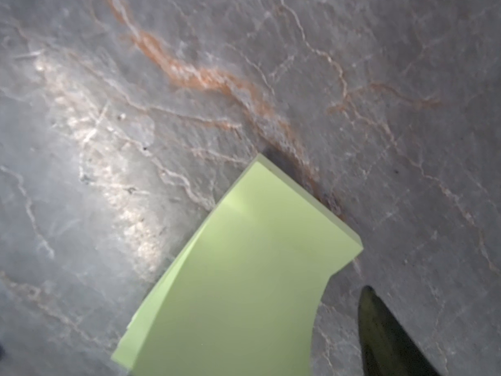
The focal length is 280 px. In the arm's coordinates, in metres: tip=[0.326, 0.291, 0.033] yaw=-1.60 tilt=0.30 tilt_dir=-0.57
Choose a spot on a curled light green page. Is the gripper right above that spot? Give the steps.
Curled light green page: pixel (216, 340)
Spot straight below the gripper: (276, 265)
Gap right in the picture ~ -0.023 m
Gap up in the picture ~ -0.004 m
Picture right, in the arm's axes = (cos(yaw), sin(yaw)) = (cos(-1.60), sin(-1.60)) = (-0.029, -1.000)
Picture up, in the arm's axes = (-sin(yaw), cos(yaw)) = (1.000, -0.029)
Move = gap right * picture right + gap up * picture up = -0.023 * (-0.029, -1.000) + (-0.004) * (1.000, -0.029) = (-0.003, 0.023) m
Target = tip + move = (0.326, 0.291) + (-0.003, 0.023) = (0.323, 0.314) m
Distance to move = sqrt((-0.003)**2 + 0.023**2) = 0.023 m
Lined up (within 0.02 m)? 0.023 >= 0.02, so no
